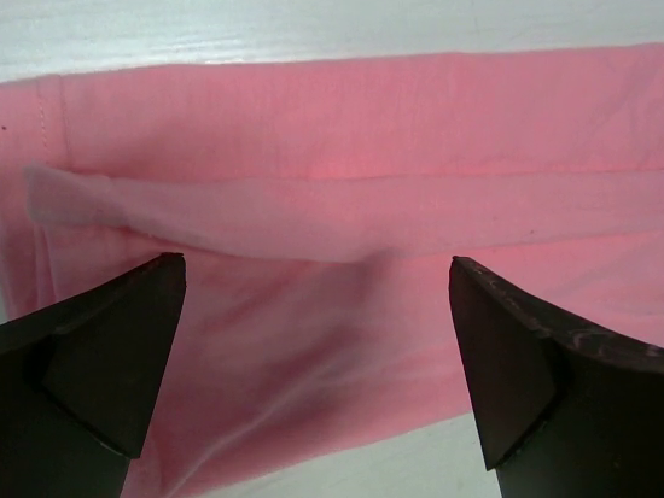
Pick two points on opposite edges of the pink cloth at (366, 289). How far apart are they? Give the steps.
True size ~ 16.4 cm
Endpoints: (346, 61), (379, 437)
Size in pixels = sqrt((379 - 346)**2 + (437 - 61)**2) = 377 px
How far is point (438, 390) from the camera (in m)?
0.22
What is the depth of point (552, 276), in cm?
24.1
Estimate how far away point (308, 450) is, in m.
0.20
